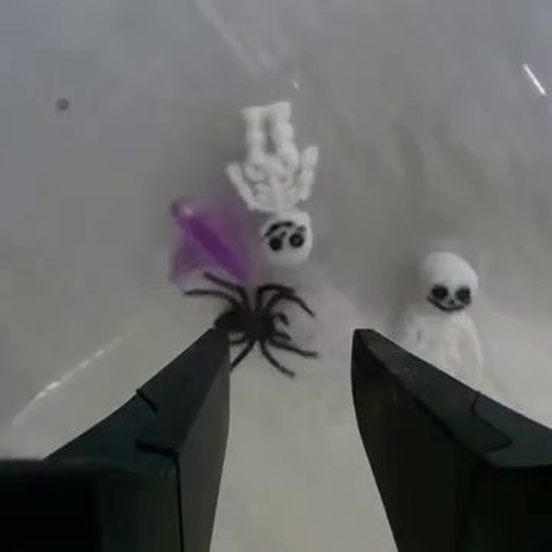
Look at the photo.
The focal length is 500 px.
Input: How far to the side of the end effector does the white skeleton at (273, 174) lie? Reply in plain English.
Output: Estimate: 0.6 cm to the left.
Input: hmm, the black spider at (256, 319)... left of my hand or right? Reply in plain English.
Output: Left, that's it.
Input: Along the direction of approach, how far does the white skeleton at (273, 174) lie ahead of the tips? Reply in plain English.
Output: 1.5 cm along the approach axis.
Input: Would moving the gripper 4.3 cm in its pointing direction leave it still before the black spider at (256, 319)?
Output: No
